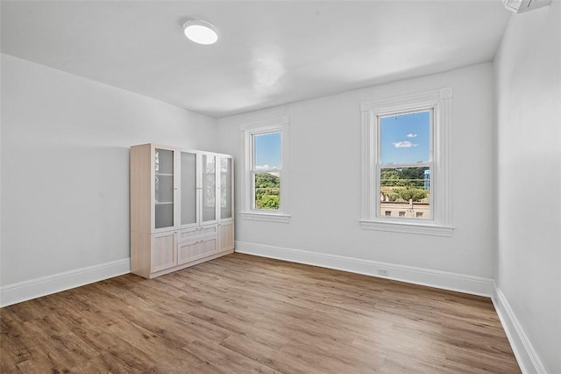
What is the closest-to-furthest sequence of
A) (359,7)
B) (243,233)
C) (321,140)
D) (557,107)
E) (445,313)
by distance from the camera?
(557,107) → (359,7) → (445,313) → (321,140) → (243,233)

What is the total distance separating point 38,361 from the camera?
1.91 metres

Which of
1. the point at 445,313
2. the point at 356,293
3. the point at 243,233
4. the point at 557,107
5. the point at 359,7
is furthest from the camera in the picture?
the point at 243,233

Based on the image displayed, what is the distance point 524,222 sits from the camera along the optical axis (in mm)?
1832

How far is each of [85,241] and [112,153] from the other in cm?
122

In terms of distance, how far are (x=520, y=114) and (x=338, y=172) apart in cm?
221

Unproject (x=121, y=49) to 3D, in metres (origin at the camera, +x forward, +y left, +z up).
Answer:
(2.69, 1.61, 1.39)

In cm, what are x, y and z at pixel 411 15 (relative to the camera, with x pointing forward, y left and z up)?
(217, -107, 139)

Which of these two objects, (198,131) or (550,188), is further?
(198,131)

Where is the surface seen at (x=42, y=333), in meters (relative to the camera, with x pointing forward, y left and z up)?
(2.26, 2.02, -1.24)

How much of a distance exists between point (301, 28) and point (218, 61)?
1053 millimetres

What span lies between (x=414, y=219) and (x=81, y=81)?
462 centimetres

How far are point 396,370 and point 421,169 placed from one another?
2.45m

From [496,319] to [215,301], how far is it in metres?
2.72

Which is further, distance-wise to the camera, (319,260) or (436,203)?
(319,260)

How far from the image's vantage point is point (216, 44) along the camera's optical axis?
2.60 metres

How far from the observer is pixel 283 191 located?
4504 mm

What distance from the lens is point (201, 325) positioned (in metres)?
2.38

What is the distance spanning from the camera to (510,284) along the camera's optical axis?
219cm

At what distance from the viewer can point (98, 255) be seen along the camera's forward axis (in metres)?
3.54

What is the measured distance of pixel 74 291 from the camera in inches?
125

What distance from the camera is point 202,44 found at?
2592 mm

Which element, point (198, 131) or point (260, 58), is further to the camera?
point (198, 131)
